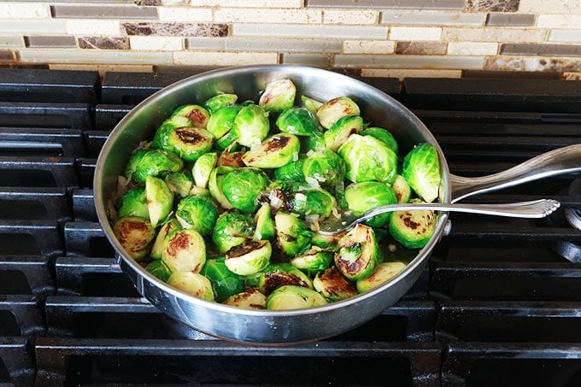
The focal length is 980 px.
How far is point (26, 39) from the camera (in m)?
0.97
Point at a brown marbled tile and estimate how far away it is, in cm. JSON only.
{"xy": [176, 29], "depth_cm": 96.9}
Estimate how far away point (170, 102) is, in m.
0.90
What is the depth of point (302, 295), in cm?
75.5
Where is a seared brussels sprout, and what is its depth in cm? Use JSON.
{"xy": [423, 171], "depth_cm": 82.8}
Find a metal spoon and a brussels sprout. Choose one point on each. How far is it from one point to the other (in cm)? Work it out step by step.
Metal spoon: at (461, 208), depth ≈ 78.0 cm
Brussels sprout: at (294, 298), depth ≈ 75.2 cm
Difference across the image ≈ 15.0 cm
Depth difference = 78.0 - 75.2 = 2.8 cm
Straight-line distance = √(difference across the image² + depth difference²) = √(15.0² + 2.8²) = 15.3 cm
